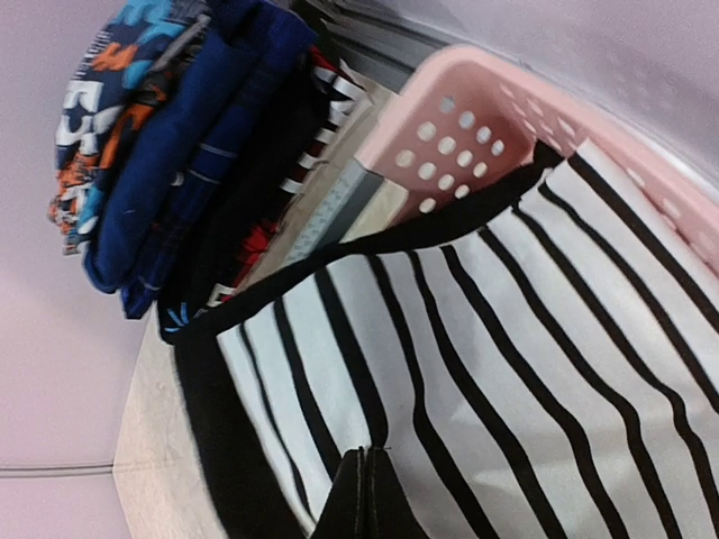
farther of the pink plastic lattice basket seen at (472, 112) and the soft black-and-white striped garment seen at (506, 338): The pink plastic lattice basket.
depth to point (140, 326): 59.7 cm.
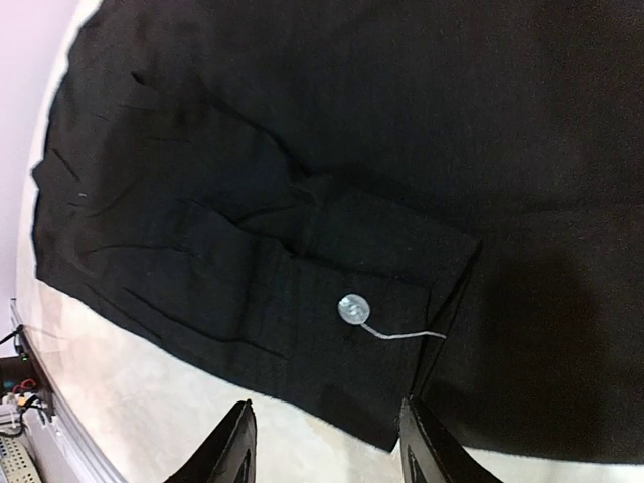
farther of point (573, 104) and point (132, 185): Point (132, 185).
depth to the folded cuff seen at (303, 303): 14.5 cm.
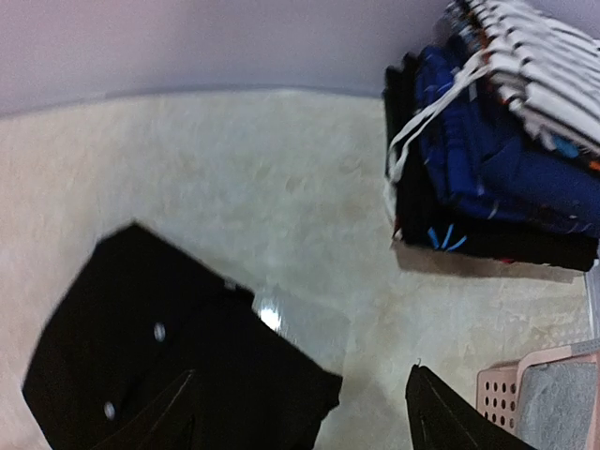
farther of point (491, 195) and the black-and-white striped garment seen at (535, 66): Point (491, 195).
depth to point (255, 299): 29.9 cm.
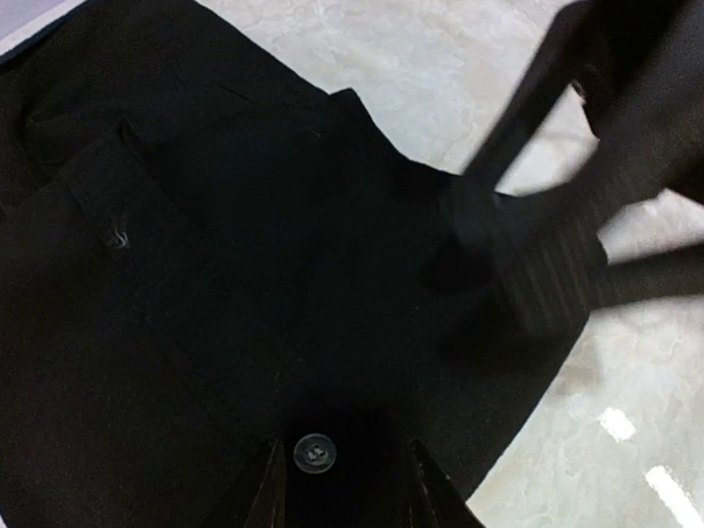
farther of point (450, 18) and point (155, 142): Point (450, 18).
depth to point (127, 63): 20.8 cm.
